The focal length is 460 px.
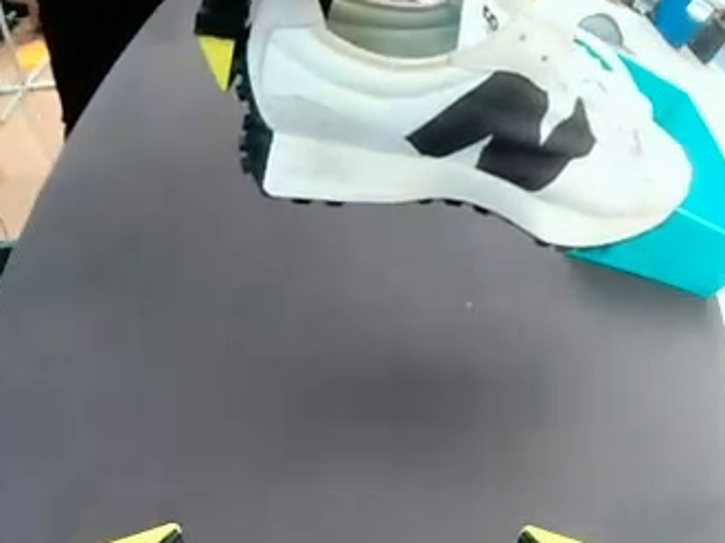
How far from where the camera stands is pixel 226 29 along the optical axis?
0.196 metres

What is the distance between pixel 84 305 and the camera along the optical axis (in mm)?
398

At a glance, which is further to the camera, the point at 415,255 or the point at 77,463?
the point at 415,255

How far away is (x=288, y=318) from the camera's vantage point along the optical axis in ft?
1.413

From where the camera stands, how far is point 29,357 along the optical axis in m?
0.359

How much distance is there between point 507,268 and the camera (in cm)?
51.3

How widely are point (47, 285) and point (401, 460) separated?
39.8cm

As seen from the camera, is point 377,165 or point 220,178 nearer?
point 377,165

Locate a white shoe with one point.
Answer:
(463, 101)

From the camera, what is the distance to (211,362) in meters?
0.394

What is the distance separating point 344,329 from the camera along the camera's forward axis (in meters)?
0.435

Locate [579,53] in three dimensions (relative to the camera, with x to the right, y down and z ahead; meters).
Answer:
(0.110, -0.119, 0.202)

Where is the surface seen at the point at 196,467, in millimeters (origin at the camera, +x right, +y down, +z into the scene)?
(-141, 160, 344)

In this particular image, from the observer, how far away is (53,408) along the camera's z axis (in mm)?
341

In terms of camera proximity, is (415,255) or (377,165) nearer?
(377,165)

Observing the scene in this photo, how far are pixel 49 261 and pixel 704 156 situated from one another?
37.26 inches

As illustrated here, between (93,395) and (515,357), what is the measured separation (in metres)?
0.418

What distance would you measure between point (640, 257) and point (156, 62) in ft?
2.396
